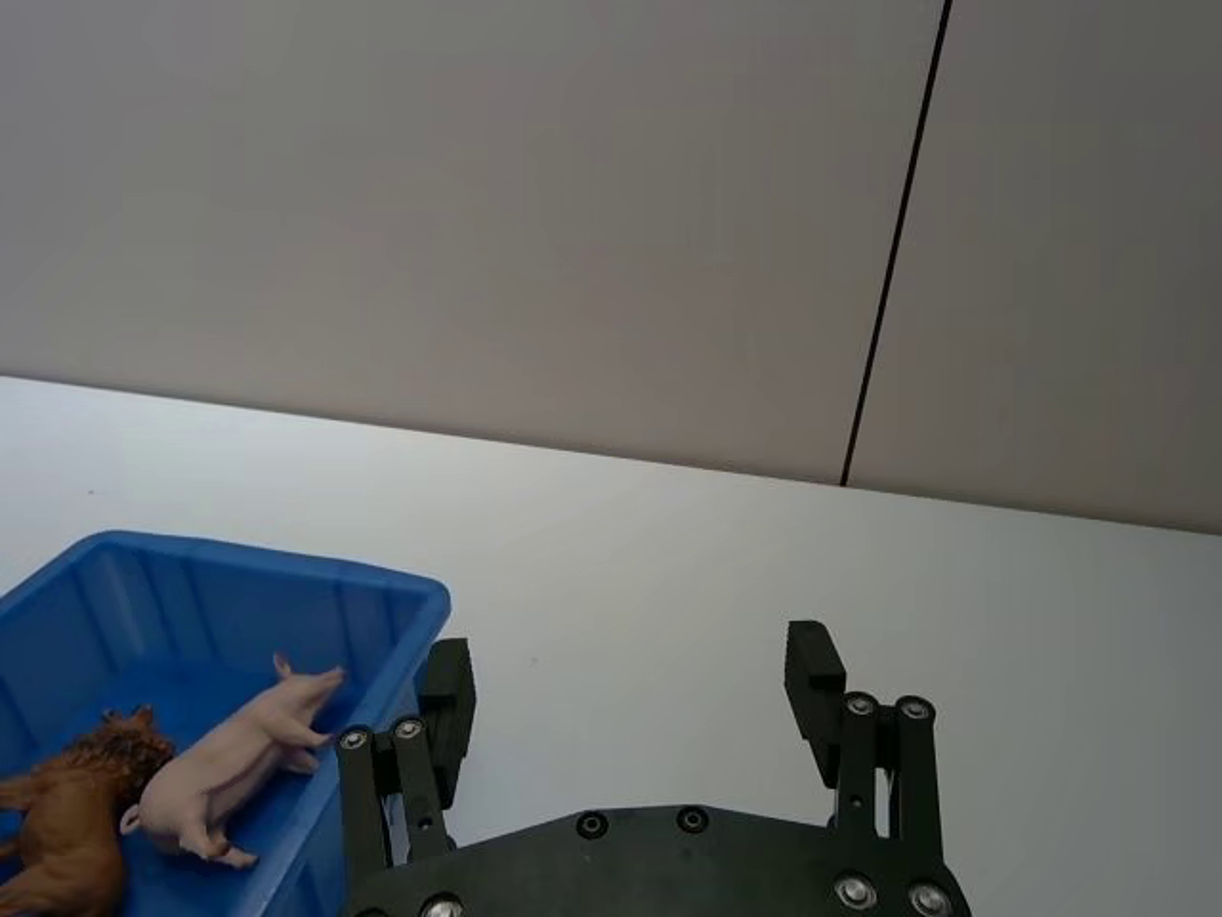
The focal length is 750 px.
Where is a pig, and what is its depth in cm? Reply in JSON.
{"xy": [184, 807], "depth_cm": 27.2}
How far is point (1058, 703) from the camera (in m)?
0.37
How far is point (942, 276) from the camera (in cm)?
45.7
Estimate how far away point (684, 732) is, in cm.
35.3
